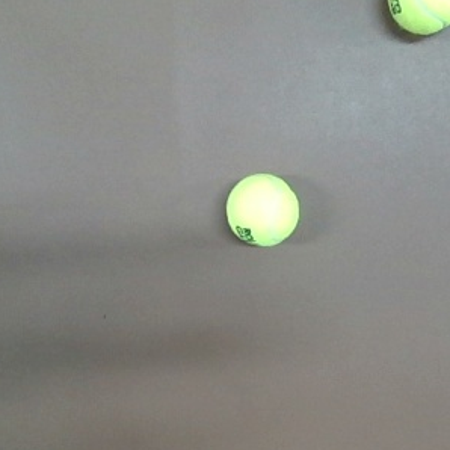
Prompt: check: width of the yellow-green tennis ball located at (263, 204) < 6 inches? True or false?
Response: true

